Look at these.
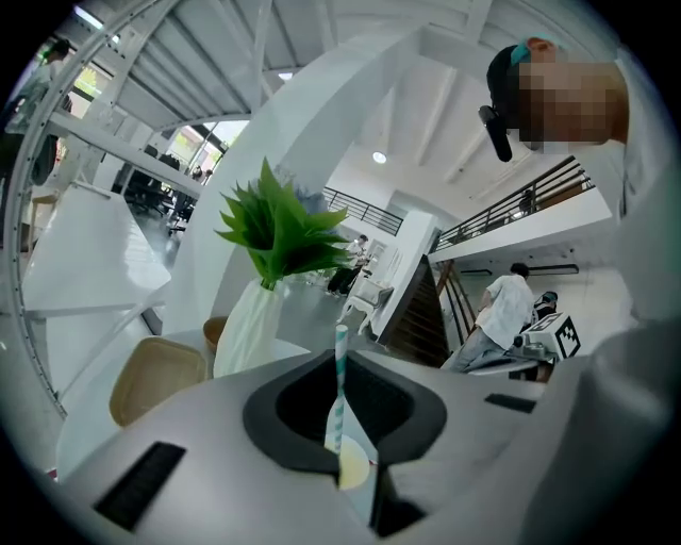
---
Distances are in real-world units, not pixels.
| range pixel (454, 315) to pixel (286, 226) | 11.4 feet |
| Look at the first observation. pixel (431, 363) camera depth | 6.7 feet |
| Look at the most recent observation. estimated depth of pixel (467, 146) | 10.0 feet |
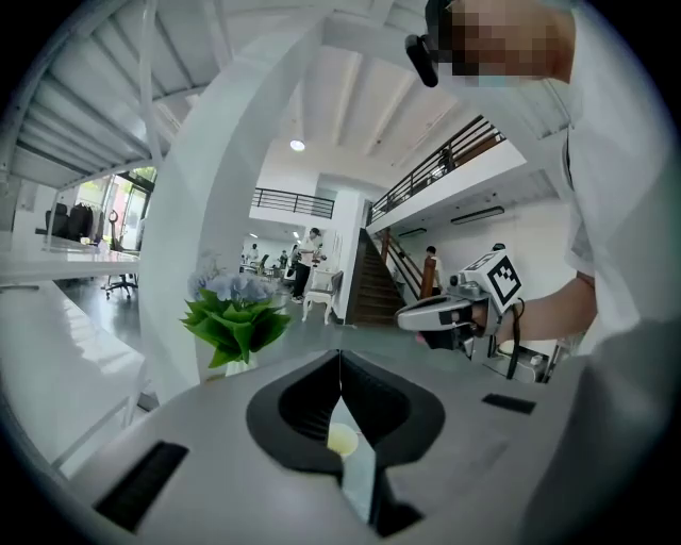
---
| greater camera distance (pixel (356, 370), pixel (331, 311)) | Pixel (331, 311) |
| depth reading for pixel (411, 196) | 11.4 feet |
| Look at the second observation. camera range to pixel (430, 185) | 8.7 feet |
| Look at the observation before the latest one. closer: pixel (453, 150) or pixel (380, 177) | Pixel (453, 150) |
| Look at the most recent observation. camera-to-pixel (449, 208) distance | 9.2 feet |
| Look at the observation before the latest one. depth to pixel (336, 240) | 0.6 feet |
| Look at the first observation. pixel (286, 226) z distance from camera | 0.4 feet |
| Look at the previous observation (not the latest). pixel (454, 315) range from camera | 8.6 feet |
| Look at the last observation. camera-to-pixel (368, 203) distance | 18.8 feet |
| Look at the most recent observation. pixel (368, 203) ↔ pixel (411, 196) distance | 8.0 feet |
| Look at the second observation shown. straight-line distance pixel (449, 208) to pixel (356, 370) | 12.4 feet |
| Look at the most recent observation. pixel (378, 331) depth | 7.3 feet |
